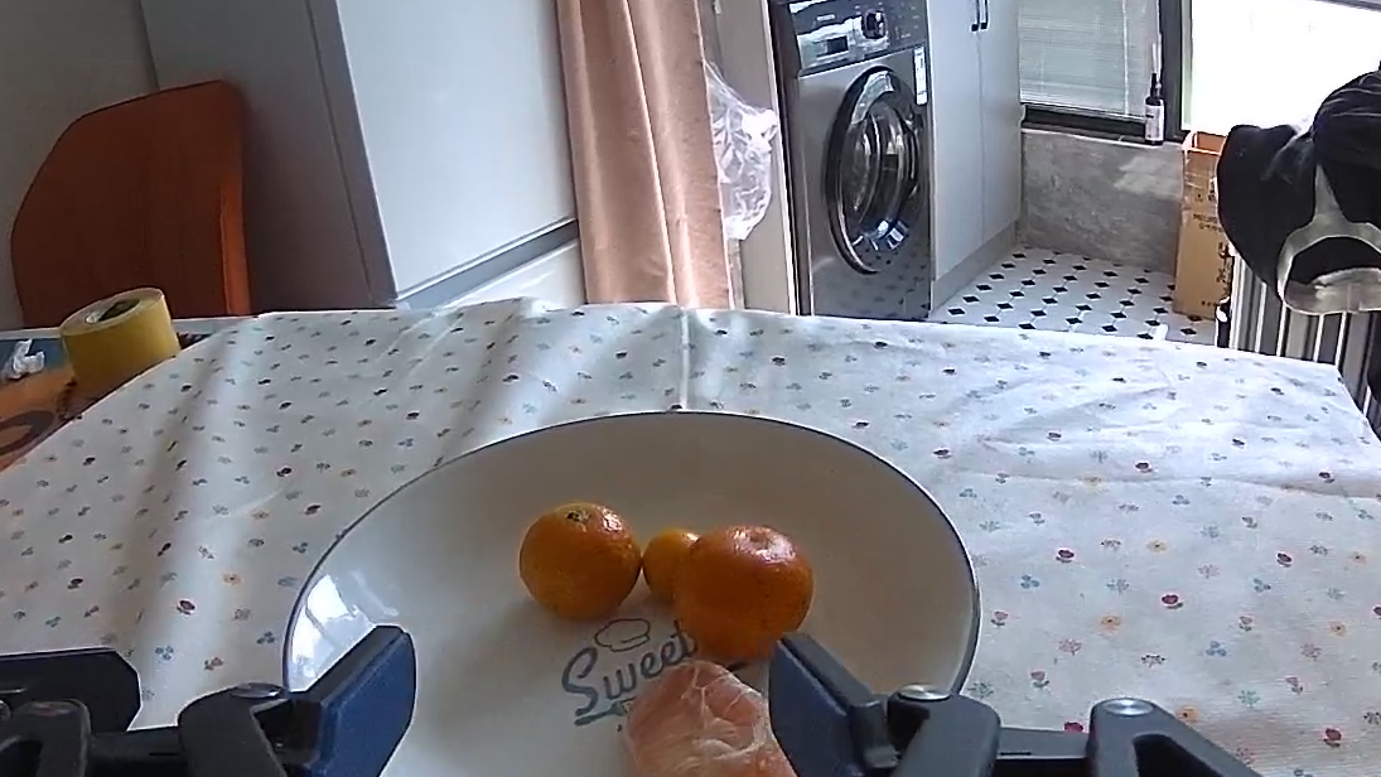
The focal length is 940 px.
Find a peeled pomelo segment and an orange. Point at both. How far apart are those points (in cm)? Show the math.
Peeled pomelo segment: pixel (696, 730), depth ≈ 23.1 cm
Orange: pixel (576, 559), depth ≈ 30.1 cm
Offset in the image plane ≈ 4.7 cm
Depth offset = 30.1 − 23.1 = 7.0 cm
Total distance = √(offset in the image plane² + depth offset²) = √(4.7² + 7.0²) = 8.4 cm
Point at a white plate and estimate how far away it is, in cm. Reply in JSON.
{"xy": [513, 770], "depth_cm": 25.8}
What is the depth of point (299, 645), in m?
0.27
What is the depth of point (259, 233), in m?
1.23
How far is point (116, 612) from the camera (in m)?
0.35
